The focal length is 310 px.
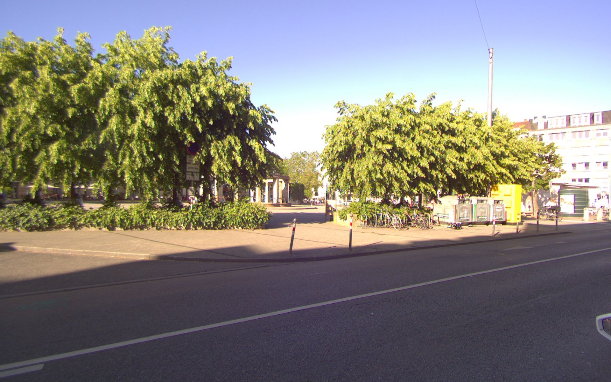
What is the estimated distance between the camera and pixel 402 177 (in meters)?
15.7

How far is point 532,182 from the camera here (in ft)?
103

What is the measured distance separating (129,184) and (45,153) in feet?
9.99

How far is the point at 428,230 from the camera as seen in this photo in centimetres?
1409

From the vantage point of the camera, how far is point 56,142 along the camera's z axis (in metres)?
11.0

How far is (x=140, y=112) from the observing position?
11.3 metres

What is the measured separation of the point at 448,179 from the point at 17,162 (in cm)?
2141

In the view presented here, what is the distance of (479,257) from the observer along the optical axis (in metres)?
8.15

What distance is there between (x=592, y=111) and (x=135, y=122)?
278ft

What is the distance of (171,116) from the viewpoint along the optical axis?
1187cm

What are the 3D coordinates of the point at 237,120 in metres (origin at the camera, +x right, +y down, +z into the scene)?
(-3.11, -3.09, 13.89)

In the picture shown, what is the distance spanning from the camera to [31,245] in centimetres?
877

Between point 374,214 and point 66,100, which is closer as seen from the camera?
point 66,100

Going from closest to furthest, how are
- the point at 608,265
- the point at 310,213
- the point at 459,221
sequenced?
the point at 608,265 → the point at 459,221 → the point at 310,213

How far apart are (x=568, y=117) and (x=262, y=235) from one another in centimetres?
8121

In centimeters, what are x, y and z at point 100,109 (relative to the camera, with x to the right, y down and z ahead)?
(-742, -286, 1119)

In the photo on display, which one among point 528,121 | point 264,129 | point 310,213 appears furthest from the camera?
point 528,121

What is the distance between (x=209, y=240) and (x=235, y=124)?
584cm

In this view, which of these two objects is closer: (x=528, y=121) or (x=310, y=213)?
(x=310, y=213)

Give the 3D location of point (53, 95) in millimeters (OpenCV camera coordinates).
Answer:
(-9211, -3405, 11352)

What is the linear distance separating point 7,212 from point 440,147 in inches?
767

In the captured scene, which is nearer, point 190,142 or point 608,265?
point 608,265

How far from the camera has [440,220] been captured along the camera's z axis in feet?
58.1
